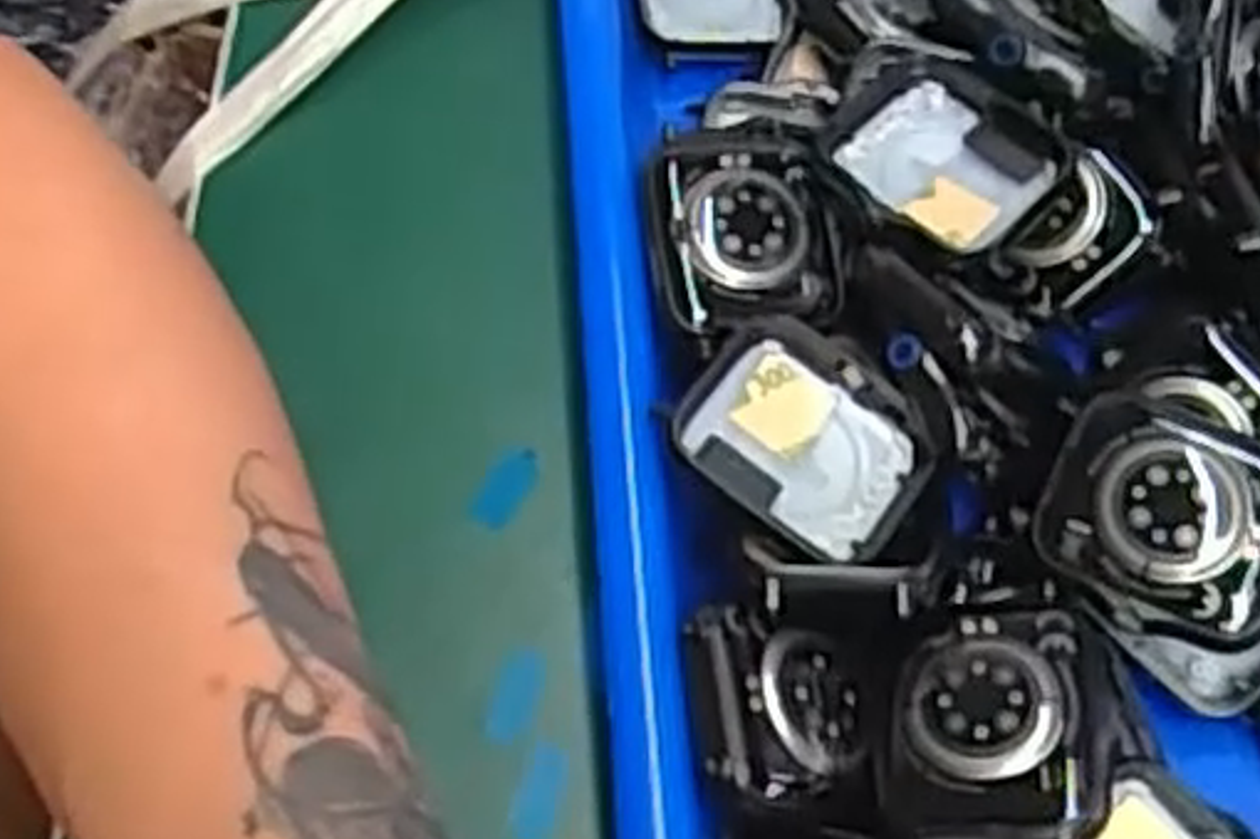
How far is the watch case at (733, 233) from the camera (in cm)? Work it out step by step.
Edge pixels: (717, 143), (717, 344)
Real span ≈ 3.9 cm
Apparent span = 344 - 143 = 201 px
Focal length ≈ 1670 px
Distance = focal length * real span / apparent span = 1670 * 3.9 / 201 = 32.4 cm
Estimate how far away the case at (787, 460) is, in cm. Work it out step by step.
Edge pixels: (707, 372), (904, 525)
Real span ≈ 4.4 cm
Apparent span = sqrt((904 - 707)^2 + (525 - 372)^2) = 249 px
Distance = focal length * real span / apparent span = 1670 * 4.4 / 249 = 29.5 cm
